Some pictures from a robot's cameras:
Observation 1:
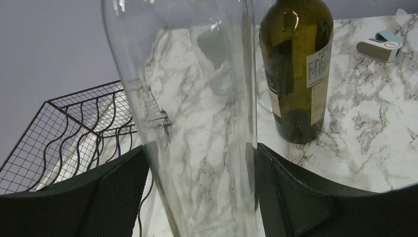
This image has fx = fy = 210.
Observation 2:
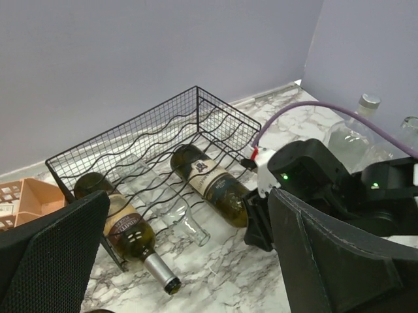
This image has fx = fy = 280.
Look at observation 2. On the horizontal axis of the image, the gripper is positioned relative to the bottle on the right.
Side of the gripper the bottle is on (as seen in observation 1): right
